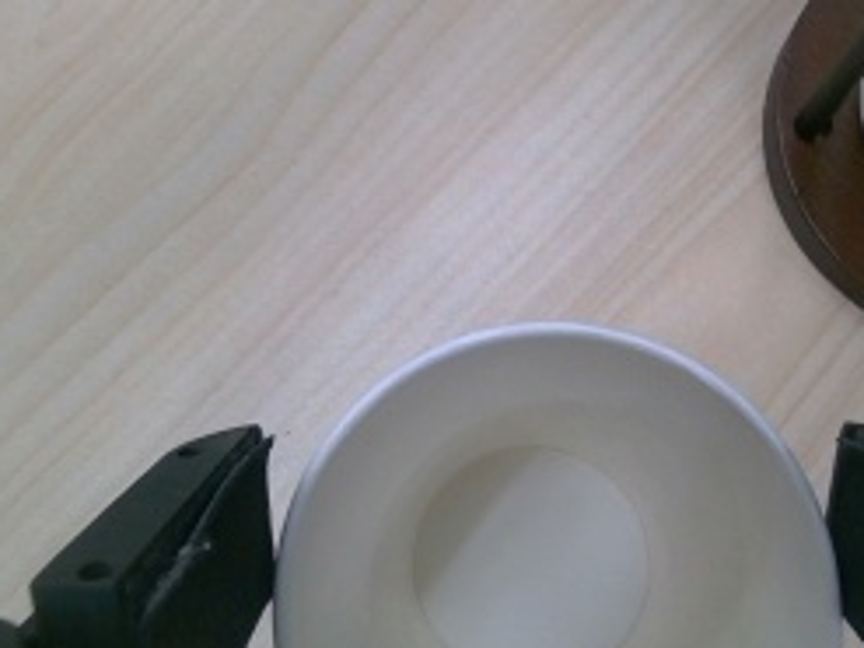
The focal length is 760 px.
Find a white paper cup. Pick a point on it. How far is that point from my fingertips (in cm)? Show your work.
Where the fingertips would meet: pixel (537, 471), depth ≈ 11.4 cm
White paper cup: pixel (505, 579), depth ≈ 14.0 cm
Forward = object depth - fingertip depth = 14.0 - 11.4 = 2.6 cm
Right of the fingertips ≈ -0.4 cm
Down from the fingertips ≈ 2.2 cm
Straight-line distance = √(forward² + right² + down²) = √(2.6² + (-0.4)² + 2.2²) = 3.4 cm
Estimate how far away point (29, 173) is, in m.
0.19
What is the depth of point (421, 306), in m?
0.18
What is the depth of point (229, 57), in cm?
19.2
